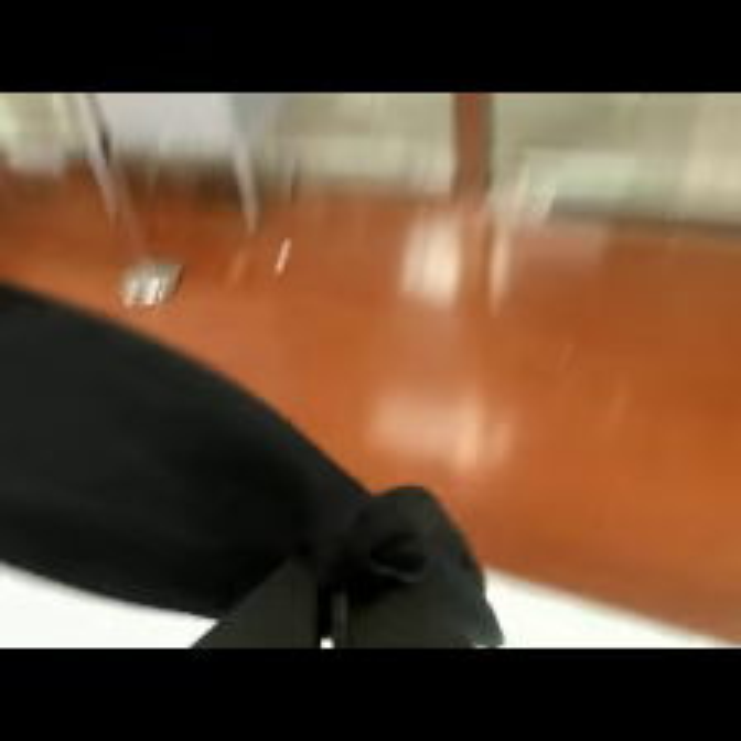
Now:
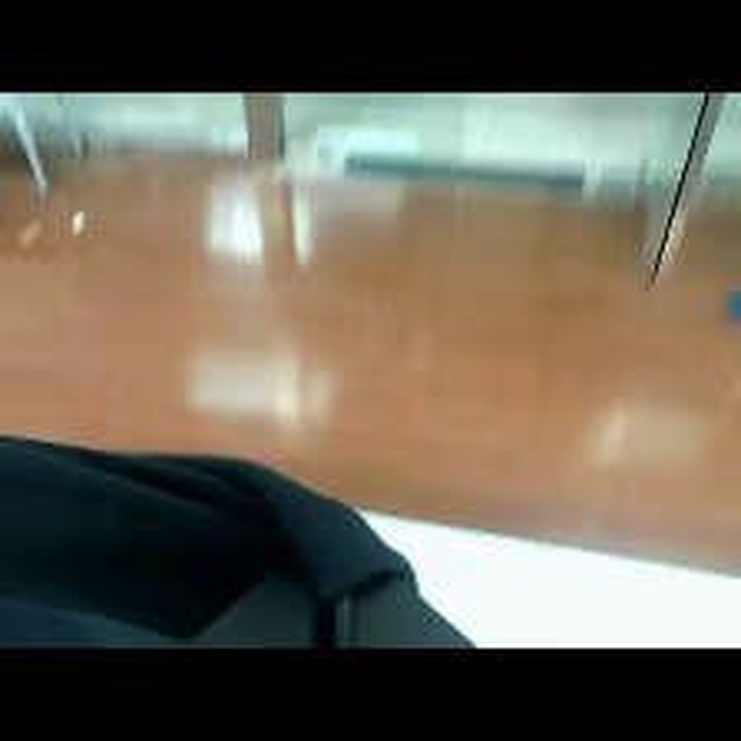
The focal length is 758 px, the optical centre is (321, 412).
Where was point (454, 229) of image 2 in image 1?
[669, 278]
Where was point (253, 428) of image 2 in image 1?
[430, 471]
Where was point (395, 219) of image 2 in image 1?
[602, 265]
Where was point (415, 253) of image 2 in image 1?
[621, 301]
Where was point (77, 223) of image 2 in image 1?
[281, 256]
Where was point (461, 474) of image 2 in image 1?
[656, 547]
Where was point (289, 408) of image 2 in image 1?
[470, 454]
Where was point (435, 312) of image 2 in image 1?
[639, 366]
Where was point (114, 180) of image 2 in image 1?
[318, 215]
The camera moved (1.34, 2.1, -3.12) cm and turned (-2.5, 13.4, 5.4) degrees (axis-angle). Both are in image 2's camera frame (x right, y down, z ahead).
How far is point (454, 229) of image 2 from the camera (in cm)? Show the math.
In image 1: (669, 278)
Lens distortion: small
With the camera's turn undone = (669, 278) rotated by (2.5, -13.4, -5.4) degrees = (460, 232)
Shift in x = 460 - 454 = 6 px, too small to triangulate
Depth ~ 292.3 cm
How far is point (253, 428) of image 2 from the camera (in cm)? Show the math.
In image 1: (430, 471)
Lens distortion: small
With the camera's turn undone = (430, 471) rotated by (2.5, -13.4, -5.4) degrees = (255, 435)
Shift in y = 435 - 428 = 7 px, too small to triangulate
Depth ~ 221.6 cm
